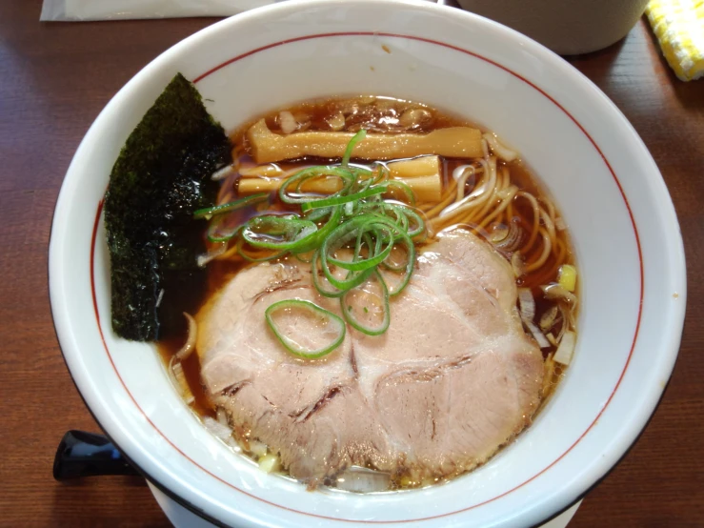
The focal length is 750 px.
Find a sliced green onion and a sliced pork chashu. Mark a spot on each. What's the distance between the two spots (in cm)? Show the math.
Sliced green onion: pixel (305, 336), depth ≈ 24.8 cm
Sliced pork chashu: pixel (386, 376), depth ≈ 24.2 cm
Difference across the image ≈ 2.9 cm
Depth difference = 24.8 - 24.2 = 0.6 cm
Distance = sqrt(difference across the image^2 + depth difference^2) = sqrt(2.9^2 + 0.6^2) = 3.0 cm
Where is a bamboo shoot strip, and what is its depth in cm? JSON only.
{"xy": [367, 148], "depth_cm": 28.0}
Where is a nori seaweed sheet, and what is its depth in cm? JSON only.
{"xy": [163, 213], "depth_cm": 26.1}
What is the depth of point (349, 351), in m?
0.246
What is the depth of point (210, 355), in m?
0.249
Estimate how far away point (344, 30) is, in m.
0.258
